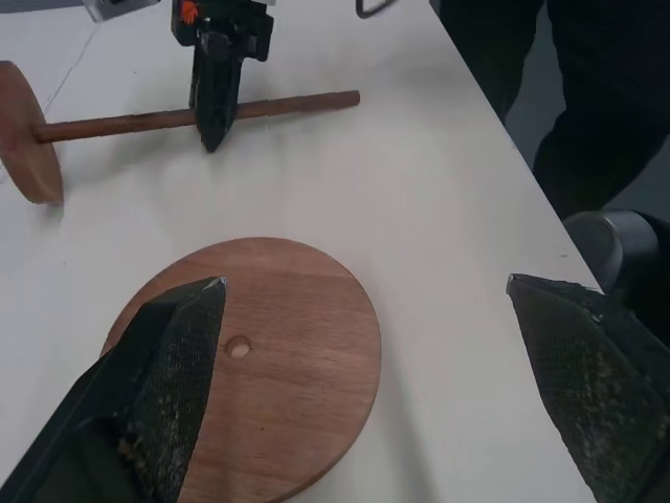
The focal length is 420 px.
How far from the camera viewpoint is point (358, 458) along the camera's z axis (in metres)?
0.18

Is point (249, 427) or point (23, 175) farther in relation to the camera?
point (23, 175)

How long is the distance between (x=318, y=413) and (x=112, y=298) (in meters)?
0.14

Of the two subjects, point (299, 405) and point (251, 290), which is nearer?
point (299, 405)

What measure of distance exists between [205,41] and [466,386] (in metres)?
0.25

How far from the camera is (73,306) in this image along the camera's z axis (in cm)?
24.2

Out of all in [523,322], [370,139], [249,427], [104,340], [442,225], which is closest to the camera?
[523,322]

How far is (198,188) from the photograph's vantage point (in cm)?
29.8

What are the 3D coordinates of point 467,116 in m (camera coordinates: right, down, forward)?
(0.106, -0.109, 0.330)

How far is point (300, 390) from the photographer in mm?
189

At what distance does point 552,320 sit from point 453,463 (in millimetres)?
122

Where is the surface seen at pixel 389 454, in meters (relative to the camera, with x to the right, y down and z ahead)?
(0.024, 0.088, 0.180)

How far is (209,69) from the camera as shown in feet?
0.90

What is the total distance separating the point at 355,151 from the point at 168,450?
0.27 m

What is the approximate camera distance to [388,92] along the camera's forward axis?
0.36 metres

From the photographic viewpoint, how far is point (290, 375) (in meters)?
0.19

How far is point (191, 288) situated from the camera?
3.45 inches

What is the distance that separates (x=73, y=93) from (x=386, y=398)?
42.3cm

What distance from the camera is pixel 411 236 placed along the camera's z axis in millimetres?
256

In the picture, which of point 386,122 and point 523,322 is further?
point 386,122

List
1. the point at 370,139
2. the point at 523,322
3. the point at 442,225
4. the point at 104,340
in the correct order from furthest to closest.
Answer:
the point at 370,139
the point at 442,225
the point at 104,340
the point at 523,322

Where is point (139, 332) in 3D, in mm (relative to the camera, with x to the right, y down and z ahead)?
(-32, 13, 68)

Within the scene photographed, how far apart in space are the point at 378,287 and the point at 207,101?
0.18 metres
